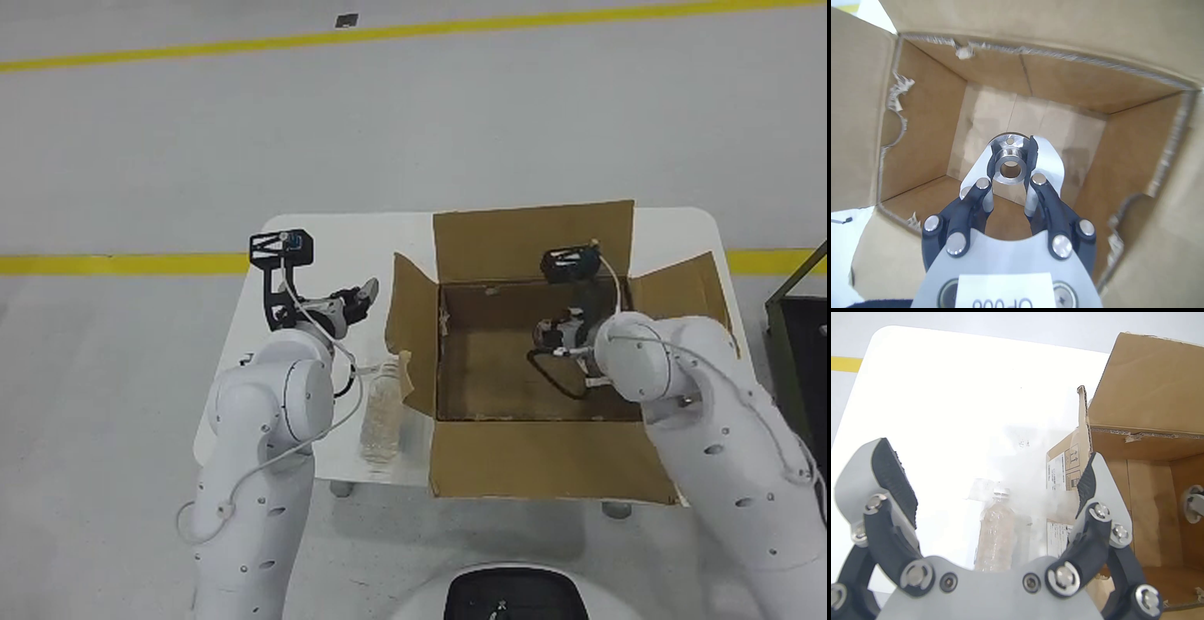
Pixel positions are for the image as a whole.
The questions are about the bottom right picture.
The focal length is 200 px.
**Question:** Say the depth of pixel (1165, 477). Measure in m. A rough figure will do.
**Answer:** The depth is 0.47 m.

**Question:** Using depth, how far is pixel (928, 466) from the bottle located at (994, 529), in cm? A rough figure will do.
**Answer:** It comes to 18 cm.

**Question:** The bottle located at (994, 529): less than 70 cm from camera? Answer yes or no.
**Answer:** yes

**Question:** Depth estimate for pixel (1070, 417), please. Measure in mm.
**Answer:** The camera is 464 mm from pixel (1070, 417).

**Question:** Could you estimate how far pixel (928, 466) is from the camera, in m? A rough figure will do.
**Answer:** I'd say 0.39 m.

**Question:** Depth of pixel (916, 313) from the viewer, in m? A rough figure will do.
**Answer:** 1.09 m.

